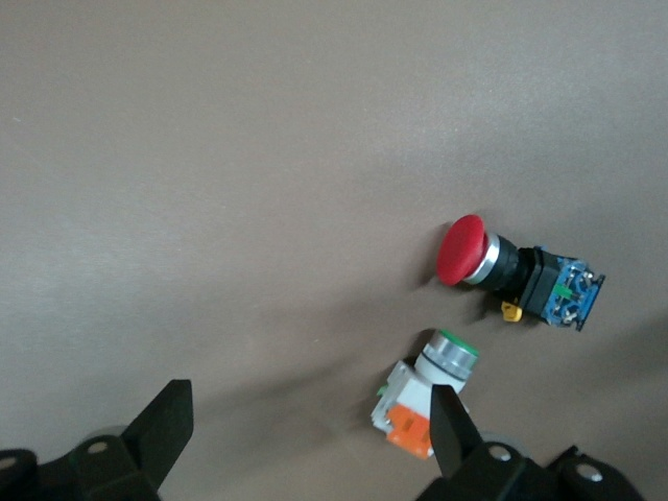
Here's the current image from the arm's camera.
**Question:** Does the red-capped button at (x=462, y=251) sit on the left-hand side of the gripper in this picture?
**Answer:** No

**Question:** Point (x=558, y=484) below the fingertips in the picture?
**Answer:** Yes

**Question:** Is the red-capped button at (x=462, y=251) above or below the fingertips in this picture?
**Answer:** Above

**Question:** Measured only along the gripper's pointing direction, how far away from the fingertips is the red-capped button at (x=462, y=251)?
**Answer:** About 3.9 cm

